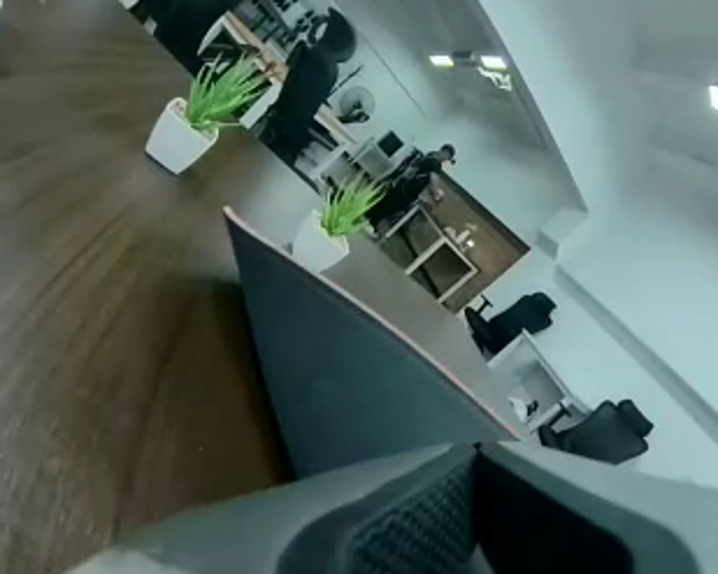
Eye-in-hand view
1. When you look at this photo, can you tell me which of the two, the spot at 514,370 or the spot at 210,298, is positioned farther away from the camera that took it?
spot at 514,370
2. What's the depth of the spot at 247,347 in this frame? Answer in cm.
24
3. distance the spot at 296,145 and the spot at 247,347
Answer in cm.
127
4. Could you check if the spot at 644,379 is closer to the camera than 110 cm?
no
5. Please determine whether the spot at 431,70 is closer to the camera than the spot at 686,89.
no
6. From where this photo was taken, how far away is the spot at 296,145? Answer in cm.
136
